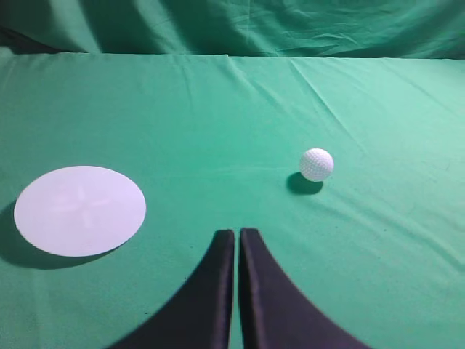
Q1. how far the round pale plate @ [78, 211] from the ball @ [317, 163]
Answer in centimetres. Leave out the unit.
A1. 26.0

